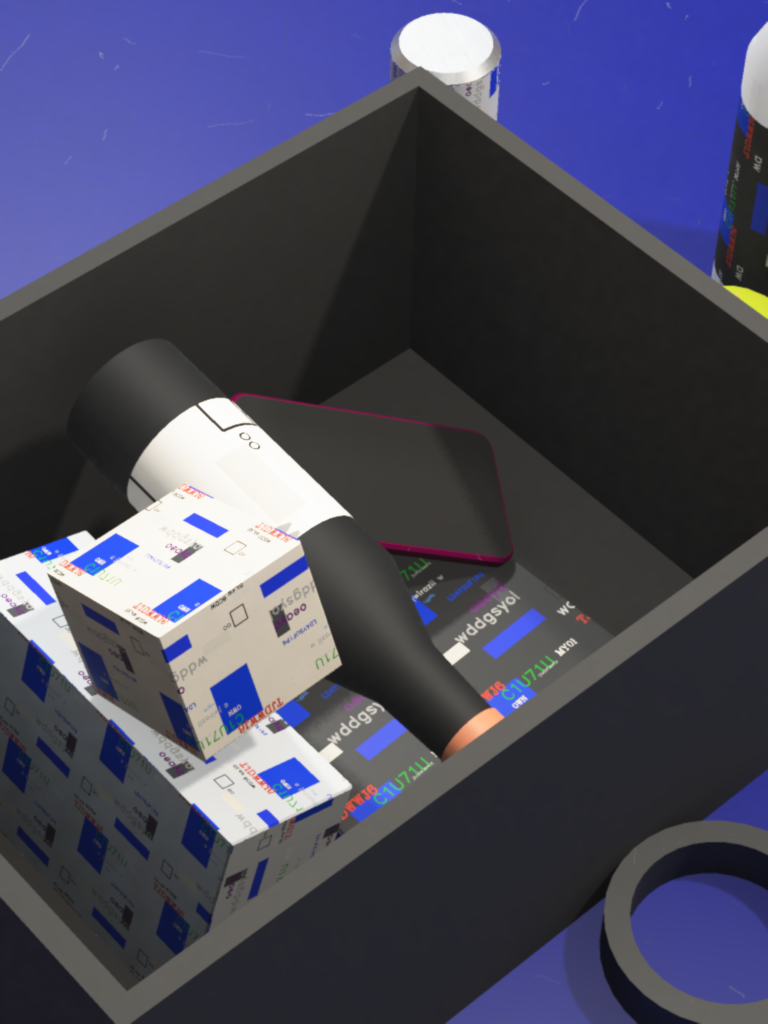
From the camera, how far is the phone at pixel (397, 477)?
Around 44.1 inches.
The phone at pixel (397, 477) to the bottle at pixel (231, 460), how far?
Around 5.1 inches.
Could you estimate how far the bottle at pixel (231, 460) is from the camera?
Around 39.8 inches.
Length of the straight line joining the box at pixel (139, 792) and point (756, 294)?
Around 16.4 inches.
